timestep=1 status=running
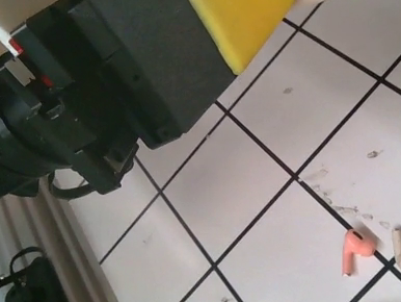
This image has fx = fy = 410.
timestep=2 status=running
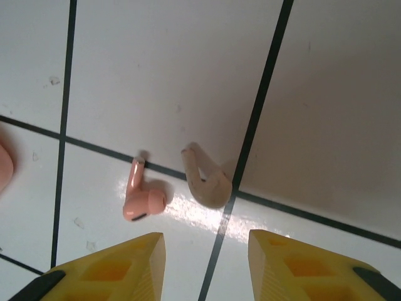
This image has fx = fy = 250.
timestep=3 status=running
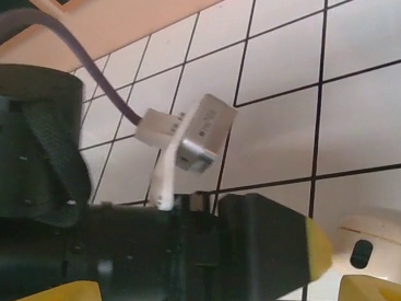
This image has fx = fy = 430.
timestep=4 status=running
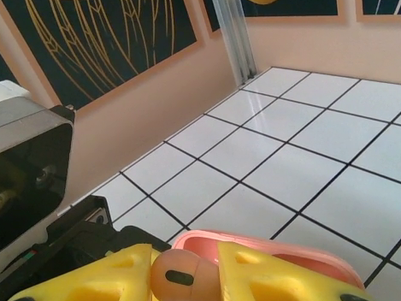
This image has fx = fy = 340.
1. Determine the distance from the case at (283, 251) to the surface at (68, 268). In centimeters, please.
Approx. 9.1 cm.
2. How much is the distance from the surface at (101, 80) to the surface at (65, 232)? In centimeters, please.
Approx. 50.2 cm.
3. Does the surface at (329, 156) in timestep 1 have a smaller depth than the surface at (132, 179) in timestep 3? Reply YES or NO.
YES.
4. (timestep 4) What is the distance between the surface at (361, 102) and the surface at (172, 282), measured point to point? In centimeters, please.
Approx. 53.5 cm.
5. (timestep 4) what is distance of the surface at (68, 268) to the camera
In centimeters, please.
Approx. 14.1 cm.
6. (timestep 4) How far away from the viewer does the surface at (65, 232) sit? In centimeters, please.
Approx. 15.0 cm.
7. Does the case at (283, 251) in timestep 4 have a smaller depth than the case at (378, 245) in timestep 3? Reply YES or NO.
YES.
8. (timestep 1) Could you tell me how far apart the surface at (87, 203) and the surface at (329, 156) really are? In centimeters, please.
Approx. 27.4 cm.
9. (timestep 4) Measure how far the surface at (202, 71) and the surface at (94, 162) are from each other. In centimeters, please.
Approx. 30.1 cm.
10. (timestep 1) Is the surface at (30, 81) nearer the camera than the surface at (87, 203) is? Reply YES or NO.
YES.
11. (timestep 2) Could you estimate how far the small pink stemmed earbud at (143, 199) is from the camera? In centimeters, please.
Approx. 12.3 cm.
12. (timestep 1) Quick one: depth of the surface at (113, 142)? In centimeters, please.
Approx. 16.4 cm.
